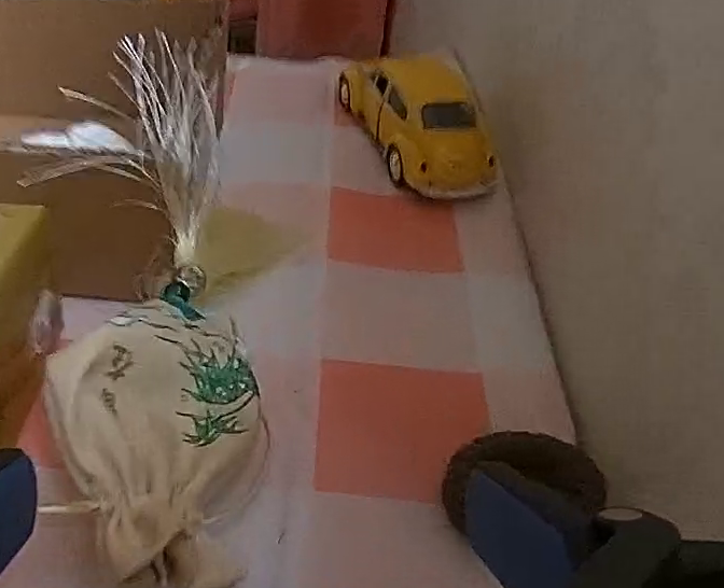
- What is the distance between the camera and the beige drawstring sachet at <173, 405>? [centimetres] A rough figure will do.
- 20 centimetres
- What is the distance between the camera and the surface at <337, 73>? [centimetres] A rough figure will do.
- 46 centimetres
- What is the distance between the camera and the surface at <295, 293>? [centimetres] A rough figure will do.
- 30 centimetres
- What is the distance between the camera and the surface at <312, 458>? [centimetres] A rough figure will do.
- 24 centimetres
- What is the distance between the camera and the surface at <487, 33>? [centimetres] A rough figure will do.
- 43 centimetres
